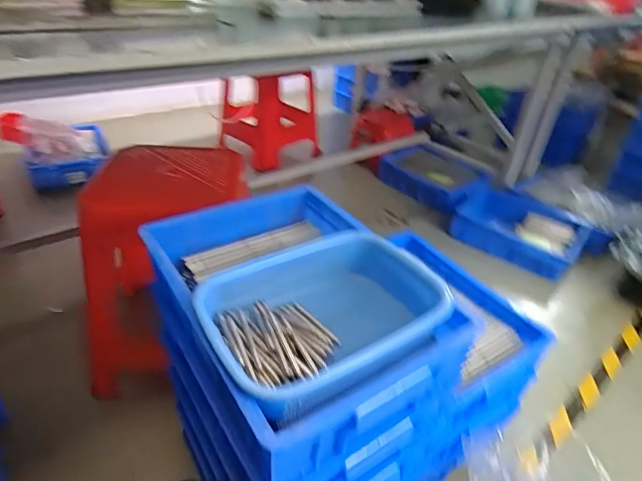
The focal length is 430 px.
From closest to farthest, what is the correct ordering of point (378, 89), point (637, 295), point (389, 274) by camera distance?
point (389, 274) < point (637, 295) < point (378, 89)

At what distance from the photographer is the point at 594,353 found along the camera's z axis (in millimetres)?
1188

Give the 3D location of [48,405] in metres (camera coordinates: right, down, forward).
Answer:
(-0.606, 0.366, 0.953)

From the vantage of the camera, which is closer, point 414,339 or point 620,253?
point 414,339

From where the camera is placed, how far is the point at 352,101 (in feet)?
8.57

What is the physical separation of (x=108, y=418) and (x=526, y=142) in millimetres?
1732

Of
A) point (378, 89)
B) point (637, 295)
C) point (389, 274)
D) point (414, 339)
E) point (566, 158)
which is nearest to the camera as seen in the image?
point (414, 339)

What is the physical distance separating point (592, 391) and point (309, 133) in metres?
1.49

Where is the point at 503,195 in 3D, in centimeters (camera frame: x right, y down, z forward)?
(75.7, -18.7, 177.8)

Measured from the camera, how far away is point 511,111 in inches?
78.99

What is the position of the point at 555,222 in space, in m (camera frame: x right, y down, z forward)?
(0.845, -0.064, 1.546)

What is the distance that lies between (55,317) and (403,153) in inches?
57.31

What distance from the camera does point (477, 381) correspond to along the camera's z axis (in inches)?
28.50

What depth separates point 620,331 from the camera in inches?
49.59

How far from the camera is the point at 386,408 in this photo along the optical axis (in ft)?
1.52

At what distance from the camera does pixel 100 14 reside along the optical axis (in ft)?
2.24

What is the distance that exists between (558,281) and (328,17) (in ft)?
3.58

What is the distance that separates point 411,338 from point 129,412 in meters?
0.78

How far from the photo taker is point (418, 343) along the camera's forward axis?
47.8cm

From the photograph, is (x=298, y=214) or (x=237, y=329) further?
(x=298, y=214)

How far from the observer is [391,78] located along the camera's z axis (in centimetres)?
229.0

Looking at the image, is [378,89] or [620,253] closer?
[620,253]

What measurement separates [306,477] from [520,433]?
61.6 cm
